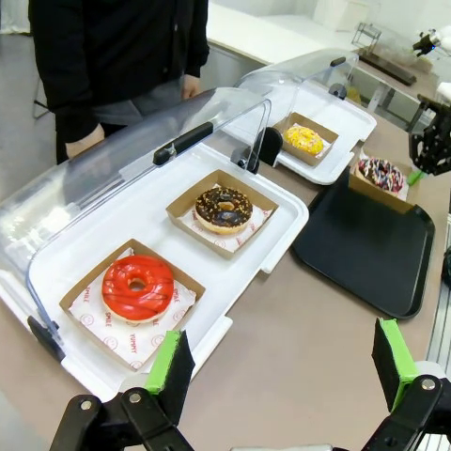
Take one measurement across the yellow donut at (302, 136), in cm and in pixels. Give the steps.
Actual span ~ 9.0 cm
Opposite edges: (287, 130), (322, 147)
Apparent span = sqrt((322 - 287)**2 + (147 - 130)**2) = 39 px
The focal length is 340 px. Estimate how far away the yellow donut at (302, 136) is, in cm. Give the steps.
Distance from the camera = focal length * actual span / apparent span = 340 * 9.0 / 39 = 78.5 cm
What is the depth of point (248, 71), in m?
1.19
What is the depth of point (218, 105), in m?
0.46
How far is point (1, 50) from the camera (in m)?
2.42
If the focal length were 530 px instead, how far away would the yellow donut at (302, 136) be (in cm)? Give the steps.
Distance from the camera = focal length * actual span / apparent span = 530 * 9.0 / 39 = 122.3 cm
